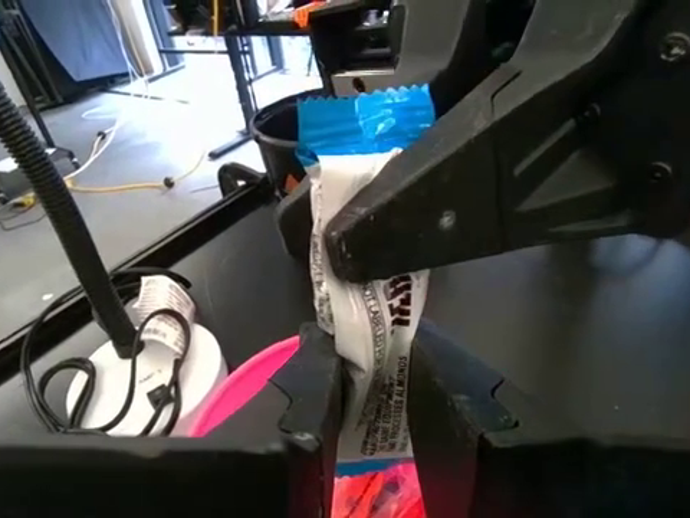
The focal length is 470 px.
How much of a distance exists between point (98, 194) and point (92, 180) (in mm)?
253

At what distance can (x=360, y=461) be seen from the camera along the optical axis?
9.9 cm

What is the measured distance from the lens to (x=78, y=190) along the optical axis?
2.829 metres

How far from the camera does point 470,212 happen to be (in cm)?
9.2

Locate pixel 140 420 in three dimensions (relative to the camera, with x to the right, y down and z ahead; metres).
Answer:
(-0.144, 0.114, 0.315)

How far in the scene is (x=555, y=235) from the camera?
4.17 inches

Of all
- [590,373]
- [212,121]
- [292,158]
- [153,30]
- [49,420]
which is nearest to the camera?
[49,420]

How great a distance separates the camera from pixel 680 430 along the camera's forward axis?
1.035 feet

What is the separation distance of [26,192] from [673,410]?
344.2 cm

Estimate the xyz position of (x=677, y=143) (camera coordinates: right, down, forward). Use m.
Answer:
(0.065, -0.023, 0.096)

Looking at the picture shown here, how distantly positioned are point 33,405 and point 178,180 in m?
2.646

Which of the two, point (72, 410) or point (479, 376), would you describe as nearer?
point (479, 376)

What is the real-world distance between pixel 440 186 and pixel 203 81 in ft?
15.727

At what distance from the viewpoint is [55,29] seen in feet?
13.316

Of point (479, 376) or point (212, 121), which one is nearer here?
point (479, 376)

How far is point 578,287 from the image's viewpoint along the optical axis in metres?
0.431

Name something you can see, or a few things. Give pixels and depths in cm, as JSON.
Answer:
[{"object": "white-and-blue candy bar", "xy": [378, 343], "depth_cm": 9.1}]

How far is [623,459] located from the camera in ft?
0.120
